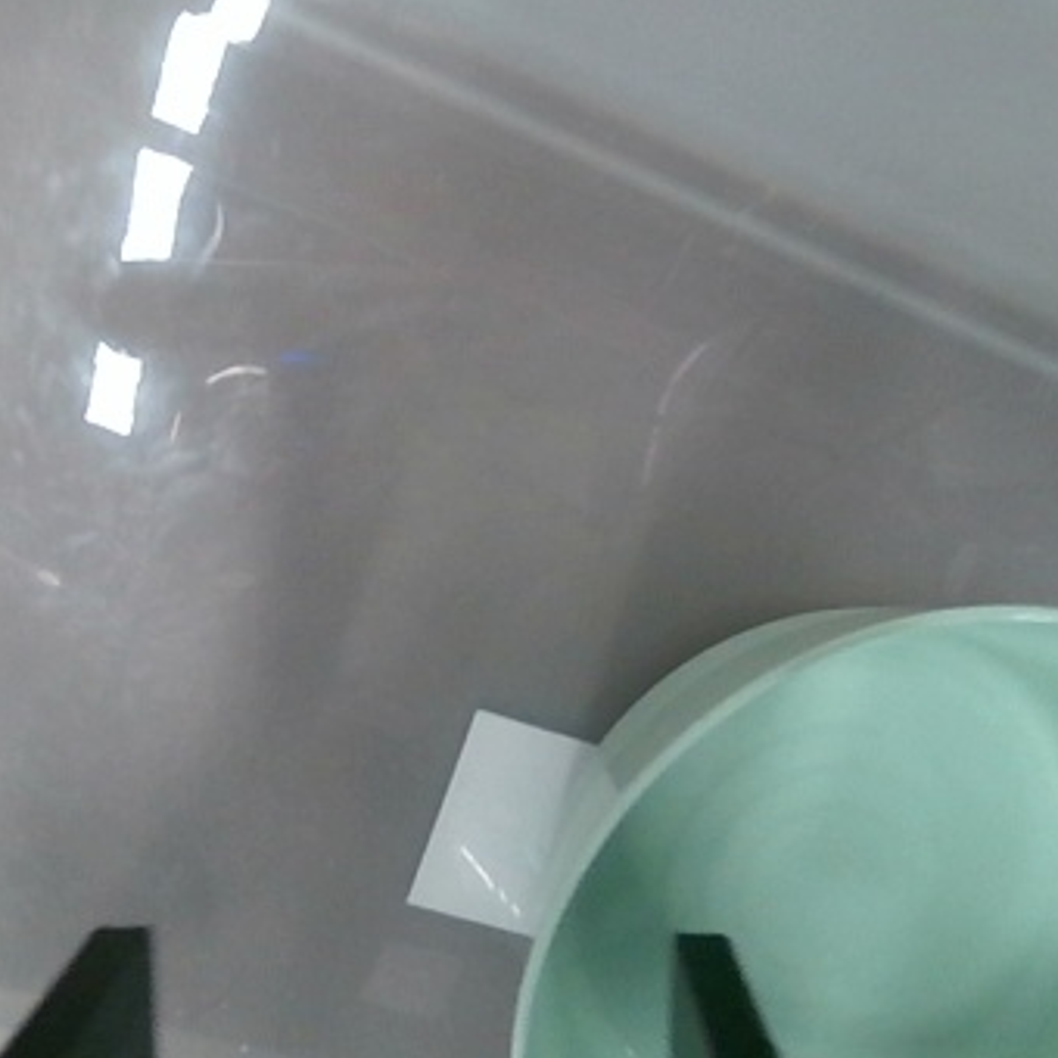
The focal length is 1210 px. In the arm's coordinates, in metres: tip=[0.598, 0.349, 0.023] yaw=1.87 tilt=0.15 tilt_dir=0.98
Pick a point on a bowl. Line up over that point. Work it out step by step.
Bowl: at (1040, 885)
Spot straight below the gripper: (406, 867)
Offset right in the image ~ 0.110 m
Offset up in the image ~ -0.013 m
Image right, in the arm's axes = (cos(yaw), sin(yaw)) = (cos(1.87), sin(1.87)) = (-0.295, 0.956)
Image up, in the arm's axes = (-sin(yaw), cos(yaw)) = (-0.956, -0.295)
Move = offset right * image right + offset up * image up = 0.110 * (-0.295, 0.956) + (-0.013) * (-0.956, -0.295) = (-0.020, 0.109) m
Target = tip + move = (0.598, 0.349) + (-0.020, 0.109) = (0.578, 0.458) m
Length of the move = sqrt((-0.020)**2 + 0.109**2) = 0.111 m
Lined up before moving (within 0.02 m)? 0.111 >= 0.02, so no
